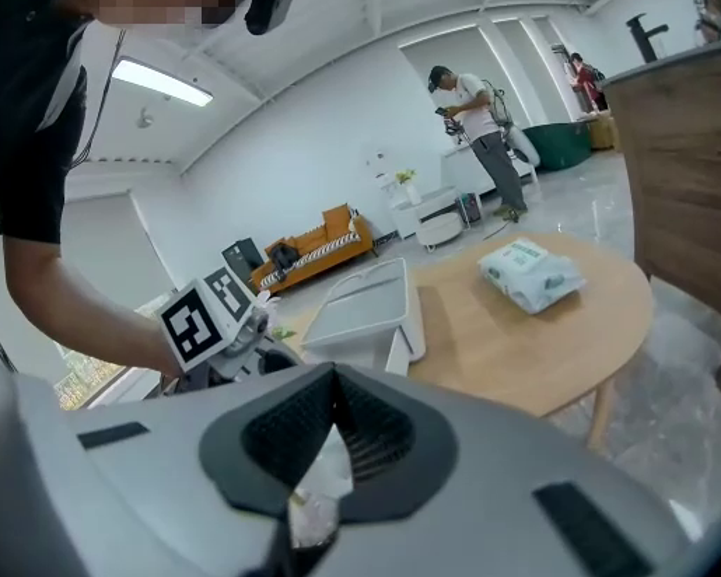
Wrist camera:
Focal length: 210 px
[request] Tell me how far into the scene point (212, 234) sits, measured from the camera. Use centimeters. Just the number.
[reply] 320.9
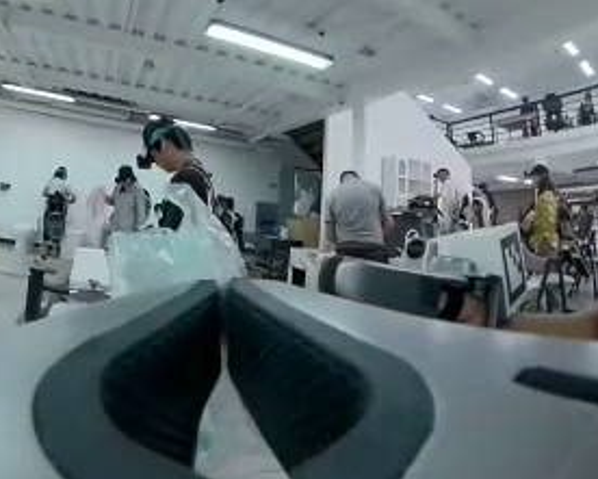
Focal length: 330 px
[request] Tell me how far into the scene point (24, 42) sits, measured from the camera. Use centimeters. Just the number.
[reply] 252.4
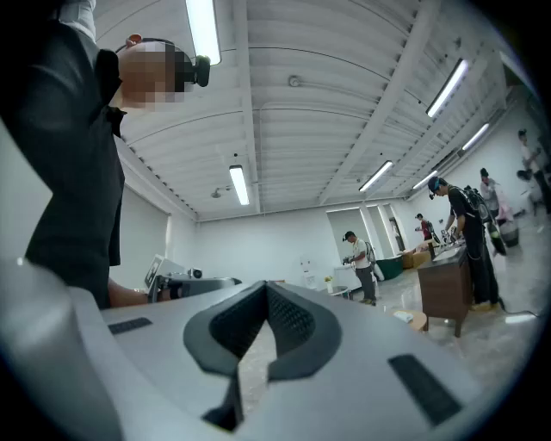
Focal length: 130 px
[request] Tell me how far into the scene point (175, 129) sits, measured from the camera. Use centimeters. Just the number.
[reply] 131.7
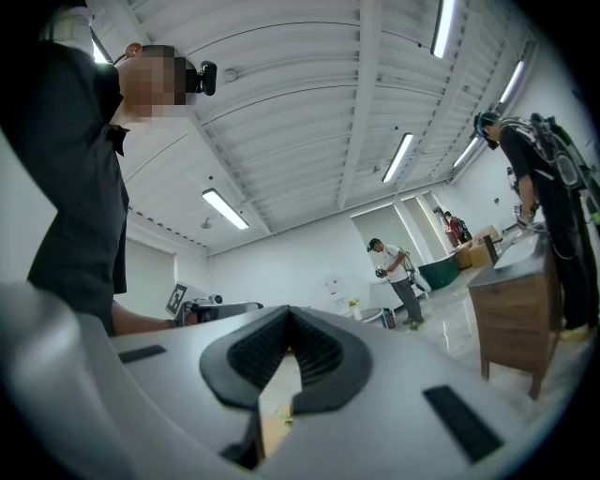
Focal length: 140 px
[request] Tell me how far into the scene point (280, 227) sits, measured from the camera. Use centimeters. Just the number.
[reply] 365.6
